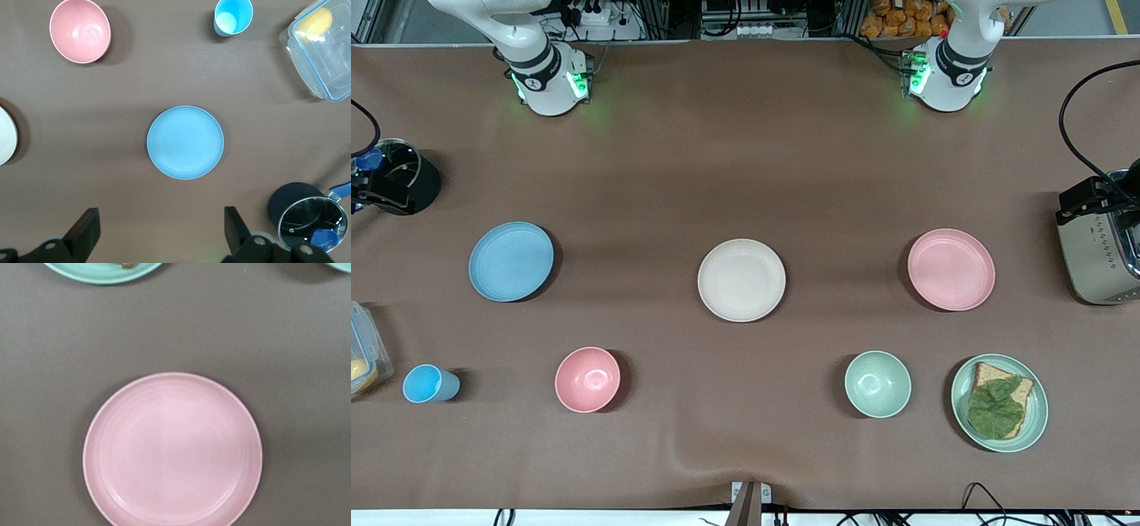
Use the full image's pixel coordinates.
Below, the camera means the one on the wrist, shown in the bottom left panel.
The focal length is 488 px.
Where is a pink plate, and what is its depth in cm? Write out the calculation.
Pixel: (171, 457)
Opposite edges: (83, 459), (262, 459)
Size in the image = 262 − 83 = 179 px
True size ≈ 20.0 cm
Depth = focal length × true size ÷ size in the image = 488 × 20.0 ÷ 179 = 54.5 cm
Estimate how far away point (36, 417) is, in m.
0.55
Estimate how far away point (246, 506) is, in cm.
54.6
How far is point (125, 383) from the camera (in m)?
0.54
